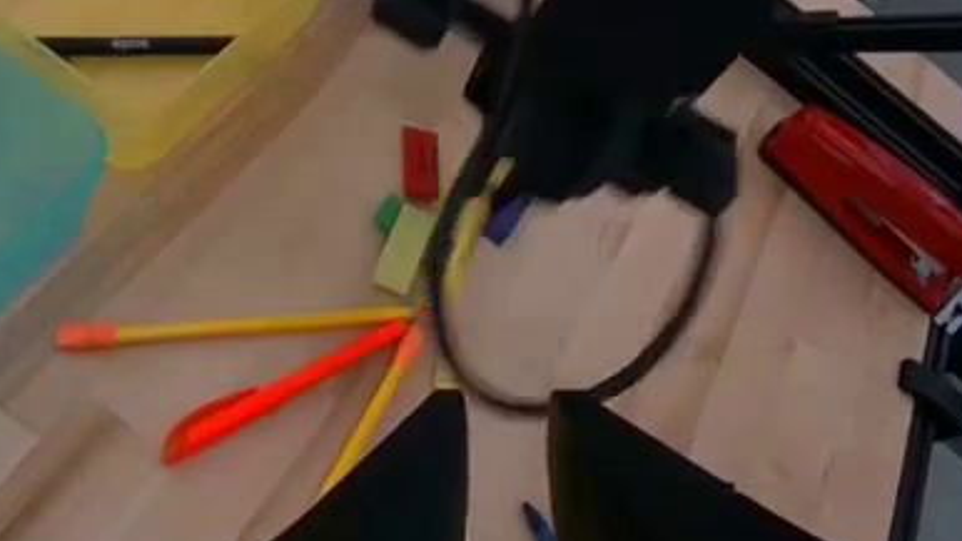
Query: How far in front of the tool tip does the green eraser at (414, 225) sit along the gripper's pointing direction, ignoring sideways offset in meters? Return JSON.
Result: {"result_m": 0.344}
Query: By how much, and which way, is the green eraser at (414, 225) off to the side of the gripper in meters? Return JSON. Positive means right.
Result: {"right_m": -0.028}
